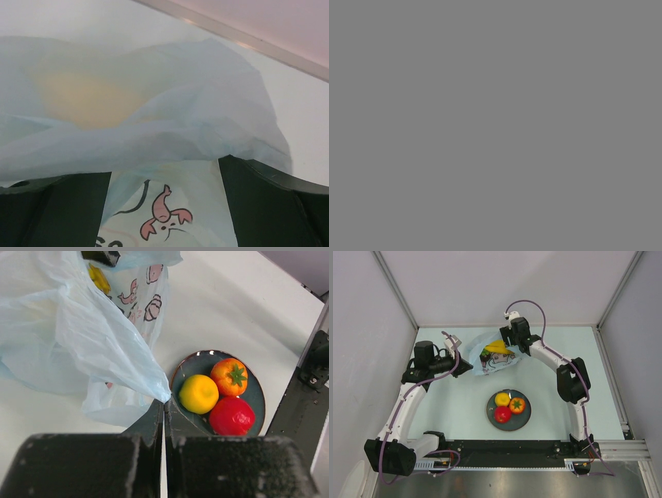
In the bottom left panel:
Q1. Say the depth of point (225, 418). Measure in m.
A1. 0.357 m.

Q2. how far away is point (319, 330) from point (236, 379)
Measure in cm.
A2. 39.9 cm.

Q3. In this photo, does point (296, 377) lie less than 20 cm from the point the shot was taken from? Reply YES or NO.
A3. NO.

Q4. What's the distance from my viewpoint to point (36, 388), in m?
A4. 0.356 m.

